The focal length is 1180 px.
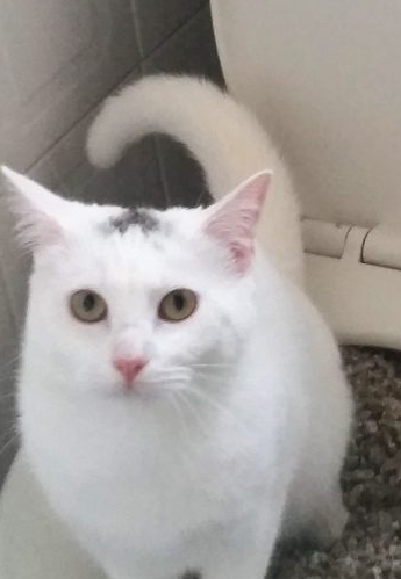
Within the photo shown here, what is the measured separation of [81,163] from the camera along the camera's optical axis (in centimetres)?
100

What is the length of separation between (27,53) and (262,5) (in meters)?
0.18

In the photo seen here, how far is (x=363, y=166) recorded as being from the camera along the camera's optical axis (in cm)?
91

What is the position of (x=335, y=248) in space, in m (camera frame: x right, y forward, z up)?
(0.11, 0.93, 0.03)

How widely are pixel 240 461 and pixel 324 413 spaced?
15 cm

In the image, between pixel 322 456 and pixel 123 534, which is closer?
pixel 123 534

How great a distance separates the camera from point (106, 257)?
573mm

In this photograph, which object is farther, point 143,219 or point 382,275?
point 382,275

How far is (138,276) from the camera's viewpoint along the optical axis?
56 cm

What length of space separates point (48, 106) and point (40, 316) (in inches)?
15.0

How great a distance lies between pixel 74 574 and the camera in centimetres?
74

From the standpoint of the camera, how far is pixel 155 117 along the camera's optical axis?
0.88m

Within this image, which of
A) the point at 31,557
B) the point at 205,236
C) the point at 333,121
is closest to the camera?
the point at 205,236

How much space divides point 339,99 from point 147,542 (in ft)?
1.33

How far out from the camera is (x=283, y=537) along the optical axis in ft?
2.66

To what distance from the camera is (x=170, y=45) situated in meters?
1.10

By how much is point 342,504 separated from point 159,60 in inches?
18.4

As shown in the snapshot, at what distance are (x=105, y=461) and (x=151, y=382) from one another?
8 centimetres

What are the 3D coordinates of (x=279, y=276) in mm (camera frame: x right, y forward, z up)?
(51, 756, 8)

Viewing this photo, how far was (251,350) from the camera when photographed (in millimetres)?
630

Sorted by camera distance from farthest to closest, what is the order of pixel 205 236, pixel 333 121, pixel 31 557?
pixel 333 121
pixel 31 557
pixel 205 236

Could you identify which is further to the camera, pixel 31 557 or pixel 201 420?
pixel 31 557

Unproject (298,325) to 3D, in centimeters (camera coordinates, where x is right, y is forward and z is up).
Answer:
(6, 73, -2)
